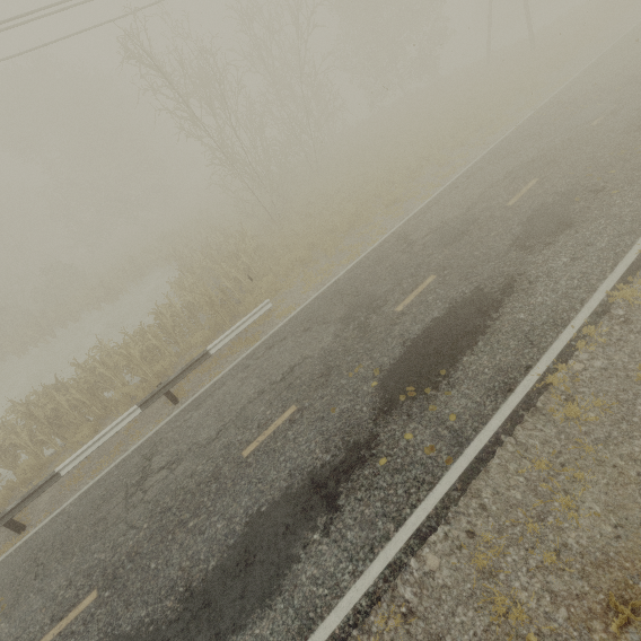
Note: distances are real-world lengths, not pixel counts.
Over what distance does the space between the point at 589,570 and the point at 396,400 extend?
3615 millimetres

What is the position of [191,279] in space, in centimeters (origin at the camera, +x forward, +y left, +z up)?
(1672, 601, 189)

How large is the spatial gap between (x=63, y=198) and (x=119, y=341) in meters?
29.1

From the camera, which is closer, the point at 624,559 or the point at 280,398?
the point at 624,559

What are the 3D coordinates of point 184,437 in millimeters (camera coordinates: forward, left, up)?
(9221, 3523, -3031)

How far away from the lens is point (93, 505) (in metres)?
8.76

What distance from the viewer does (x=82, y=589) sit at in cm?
684

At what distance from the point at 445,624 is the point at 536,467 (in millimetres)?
2437

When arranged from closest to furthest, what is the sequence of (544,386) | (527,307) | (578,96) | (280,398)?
(544,386) → (527,307) → (280,398) → (578,96)

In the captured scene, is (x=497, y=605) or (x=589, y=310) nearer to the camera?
(x=497, y=605)

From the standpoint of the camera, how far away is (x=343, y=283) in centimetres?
1186

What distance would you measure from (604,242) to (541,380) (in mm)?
4126

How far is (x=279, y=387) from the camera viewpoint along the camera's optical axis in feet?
29.6

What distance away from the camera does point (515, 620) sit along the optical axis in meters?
4.17

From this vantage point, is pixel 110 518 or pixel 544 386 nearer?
pixel 544 386

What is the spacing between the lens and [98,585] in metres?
6.76

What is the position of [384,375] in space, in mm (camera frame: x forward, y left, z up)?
(7787, -1370, -1189)

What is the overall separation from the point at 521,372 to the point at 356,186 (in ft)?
52.7

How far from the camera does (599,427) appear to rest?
214 inches

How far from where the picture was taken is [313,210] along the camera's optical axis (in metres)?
19.2

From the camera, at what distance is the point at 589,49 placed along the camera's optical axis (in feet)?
67.5

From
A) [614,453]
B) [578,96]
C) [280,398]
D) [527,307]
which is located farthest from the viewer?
[578,96]

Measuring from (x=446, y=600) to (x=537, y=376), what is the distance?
3829mm
